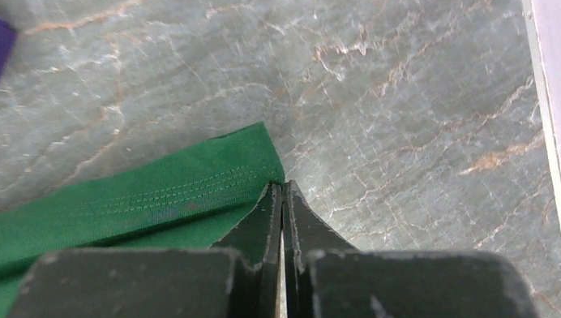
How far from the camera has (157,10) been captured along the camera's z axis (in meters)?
0.238

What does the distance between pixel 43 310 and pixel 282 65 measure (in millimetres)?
226

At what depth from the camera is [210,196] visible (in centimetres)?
23.5

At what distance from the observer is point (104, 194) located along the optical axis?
0.234m

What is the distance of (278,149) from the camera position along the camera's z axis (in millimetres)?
243

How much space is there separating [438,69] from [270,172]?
14.2 centimetres

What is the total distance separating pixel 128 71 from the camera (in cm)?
23.7

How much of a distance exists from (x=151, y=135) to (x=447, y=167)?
210 mm

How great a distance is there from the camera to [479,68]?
250mm

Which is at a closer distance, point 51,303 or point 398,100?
point 51,303

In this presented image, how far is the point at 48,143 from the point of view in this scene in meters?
0.235

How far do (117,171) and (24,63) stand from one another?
9.5 cm

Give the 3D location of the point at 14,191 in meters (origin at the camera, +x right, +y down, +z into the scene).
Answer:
(-0.176, 0.022, 0.234)

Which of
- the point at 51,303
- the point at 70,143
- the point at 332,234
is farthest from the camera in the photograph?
the point at 70,143

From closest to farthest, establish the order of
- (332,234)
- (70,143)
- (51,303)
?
(51,303), (332,234), (70,143)

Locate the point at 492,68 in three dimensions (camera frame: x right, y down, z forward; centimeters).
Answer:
(15.6, -6.7, 25.1)

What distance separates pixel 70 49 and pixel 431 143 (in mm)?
259

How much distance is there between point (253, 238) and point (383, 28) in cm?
21.2

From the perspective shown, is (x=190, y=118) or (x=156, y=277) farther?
(x=190, y=118)

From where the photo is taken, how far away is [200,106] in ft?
0.788

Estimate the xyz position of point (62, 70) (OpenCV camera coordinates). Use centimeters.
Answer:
(-14.6, -5.9, 23.5)

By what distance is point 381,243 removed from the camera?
248 millimetres
